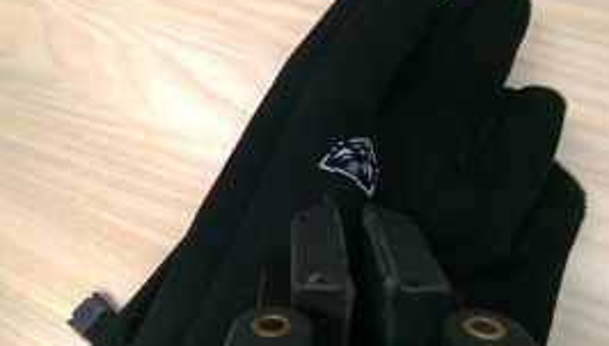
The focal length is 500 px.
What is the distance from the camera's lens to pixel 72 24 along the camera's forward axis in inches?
8.65

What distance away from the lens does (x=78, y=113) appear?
0.201 m

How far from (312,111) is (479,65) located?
57 millimetres

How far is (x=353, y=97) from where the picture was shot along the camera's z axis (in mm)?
108

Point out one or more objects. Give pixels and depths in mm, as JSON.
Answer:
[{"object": "glove", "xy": [388, 72], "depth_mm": 115}]

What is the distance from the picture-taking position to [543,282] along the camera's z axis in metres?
0.114

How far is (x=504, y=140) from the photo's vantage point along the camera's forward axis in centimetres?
12.7

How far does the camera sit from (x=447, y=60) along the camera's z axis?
0.454ft

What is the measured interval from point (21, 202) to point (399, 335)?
0.553 ft

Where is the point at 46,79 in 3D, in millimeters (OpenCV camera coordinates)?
(-108, -39, 210)

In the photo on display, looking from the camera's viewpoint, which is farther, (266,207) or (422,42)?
(422,42)

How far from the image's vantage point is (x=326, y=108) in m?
0.107

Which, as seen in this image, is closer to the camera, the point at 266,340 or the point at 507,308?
the point at 266,340

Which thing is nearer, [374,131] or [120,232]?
[374,131]

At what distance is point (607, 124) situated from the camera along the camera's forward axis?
17.4 cm

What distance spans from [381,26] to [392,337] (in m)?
0.073

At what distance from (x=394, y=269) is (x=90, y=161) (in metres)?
0.152

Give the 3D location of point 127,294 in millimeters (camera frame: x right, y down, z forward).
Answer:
(-62, 42, 169)
